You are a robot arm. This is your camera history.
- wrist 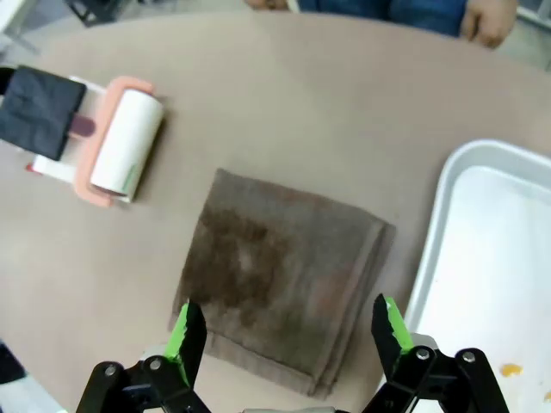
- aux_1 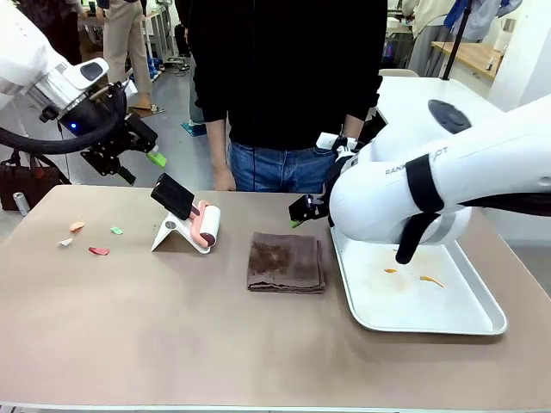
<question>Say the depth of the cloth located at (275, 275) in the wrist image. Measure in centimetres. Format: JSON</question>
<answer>{"value_cm": 25.4}</answer>
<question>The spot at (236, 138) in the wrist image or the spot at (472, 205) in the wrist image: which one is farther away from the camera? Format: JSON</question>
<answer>{"value": "spot at (236, 138) in the wrist image"}</answer>
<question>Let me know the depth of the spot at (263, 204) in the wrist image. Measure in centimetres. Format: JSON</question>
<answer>{"value_cm": 26.5}</answer>
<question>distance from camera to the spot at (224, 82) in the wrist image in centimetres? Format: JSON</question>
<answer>{"value_cm": 32.1}</answer>
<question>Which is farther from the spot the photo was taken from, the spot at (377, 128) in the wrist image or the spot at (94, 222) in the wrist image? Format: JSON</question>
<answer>{"value": "spot at (94, 222) in the wrist image"}</answer>
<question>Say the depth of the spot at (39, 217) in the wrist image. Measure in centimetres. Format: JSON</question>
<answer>{"value_cm": 37.8}</answer>
